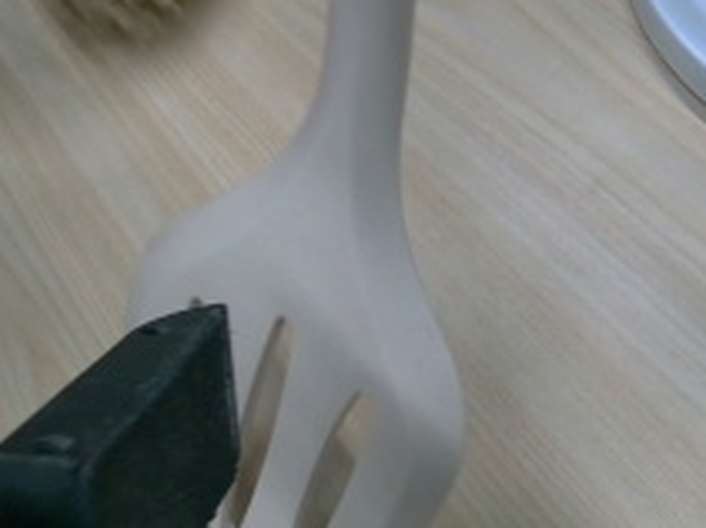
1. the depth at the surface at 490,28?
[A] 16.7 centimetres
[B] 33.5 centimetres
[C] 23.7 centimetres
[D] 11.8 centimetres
C
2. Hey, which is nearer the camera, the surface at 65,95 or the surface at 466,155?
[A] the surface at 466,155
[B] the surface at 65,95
A
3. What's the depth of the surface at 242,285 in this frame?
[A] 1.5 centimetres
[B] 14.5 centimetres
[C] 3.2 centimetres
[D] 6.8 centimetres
B
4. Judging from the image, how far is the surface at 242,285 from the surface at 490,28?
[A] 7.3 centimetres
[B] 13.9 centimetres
B
